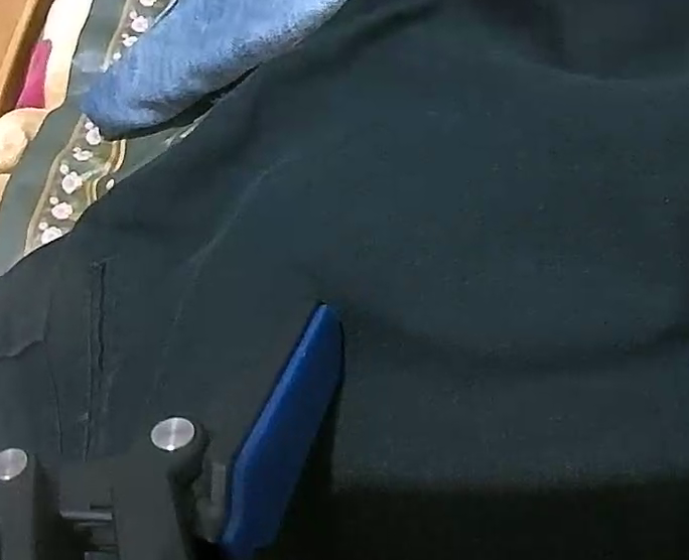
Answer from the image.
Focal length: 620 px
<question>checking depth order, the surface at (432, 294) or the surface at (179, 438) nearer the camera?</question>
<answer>the surface at (179, 438)</answer>
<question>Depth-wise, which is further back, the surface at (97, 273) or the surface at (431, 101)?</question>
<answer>the surface at (97, 273)</answer>
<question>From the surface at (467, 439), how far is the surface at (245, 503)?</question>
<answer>0.052 m</answer>
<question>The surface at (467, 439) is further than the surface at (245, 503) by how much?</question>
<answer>0.037 m</answer>
